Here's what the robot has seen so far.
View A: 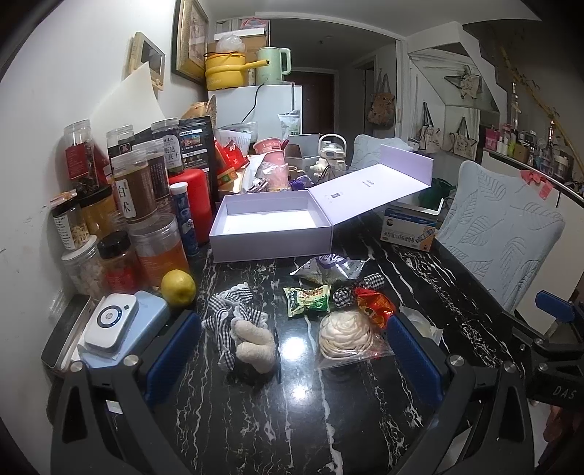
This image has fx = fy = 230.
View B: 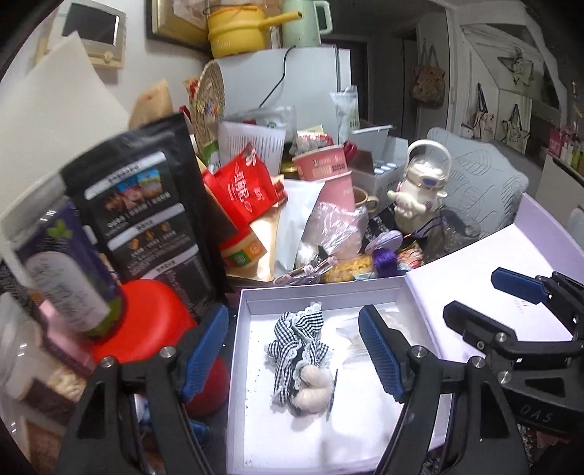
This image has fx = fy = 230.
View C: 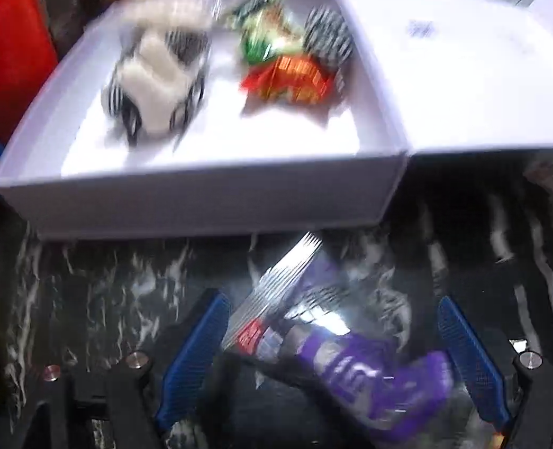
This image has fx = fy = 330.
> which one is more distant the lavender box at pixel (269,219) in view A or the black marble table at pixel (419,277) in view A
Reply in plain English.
Of the lavender box at pixel (269,219) in view A and the black marble table at pixel (419,277) in view A, the more remote from the camera is the lavender box.
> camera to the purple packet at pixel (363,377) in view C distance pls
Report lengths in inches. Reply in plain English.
The purple packet at pixel (363,377) in view C sits 3.6in from the camera.
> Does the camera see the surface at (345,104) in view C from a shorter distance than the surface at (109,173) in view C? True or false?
False.
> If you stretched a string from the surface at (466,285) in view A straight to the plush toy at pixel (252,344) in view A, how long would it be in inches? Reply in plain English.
The straight-line distance between the surface at (466,285) in view A and the plush toy at pixel (252,344) in view A is 15.5in.
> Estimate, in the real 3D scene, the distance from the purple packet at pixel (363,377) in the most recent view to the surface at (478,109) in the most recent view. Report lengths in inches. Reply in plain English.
The distance of the purple packet at pixel (363,377) in the most recent view from the surface at (478,109) in the most recent view is about 5.3in.
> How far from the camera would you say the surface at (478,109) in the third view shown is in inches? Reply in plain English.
The depth at the surface at (478,109) in the third view shown is 5.2in.
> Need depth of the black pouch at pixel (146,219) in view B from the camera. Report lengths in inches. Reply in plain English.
The distance from the camera to the black pouch at pixel (146,219) in view B is 7.1in.
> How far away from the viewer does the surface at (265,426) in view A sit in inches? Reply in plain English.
The surface at (265,426) in view A is at a depth of 6.5in.
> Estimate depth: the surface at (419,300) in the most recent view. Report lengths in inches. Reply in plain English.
The camera sees the surface at (419,300) in the most recent view at a depth of 6.0in.
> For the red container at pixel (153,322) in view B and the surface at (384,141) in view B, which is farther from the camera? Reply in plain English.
For the red container at pixel (153,322) in view B versus the surface at (384,141) in view B, the deeper object is the surface at (384,141) in view B.
